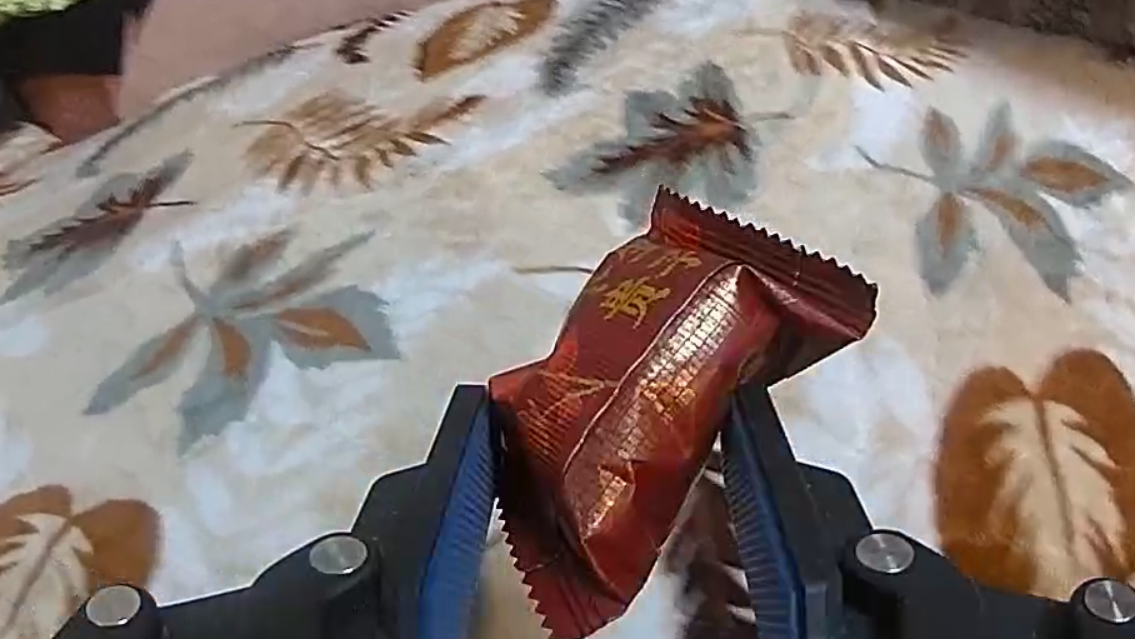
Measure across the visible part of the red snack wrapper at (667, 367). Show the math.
Actual size ≈ 6.3 cm
Edges: (511, 547), (780, 239)
Apparent size = √((780 − 511)² + (547 − 239)²) = 409 px
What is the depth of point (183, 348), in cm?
31.8
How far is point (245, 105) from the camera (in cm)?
55.2
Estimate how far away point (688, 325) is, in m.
0.109
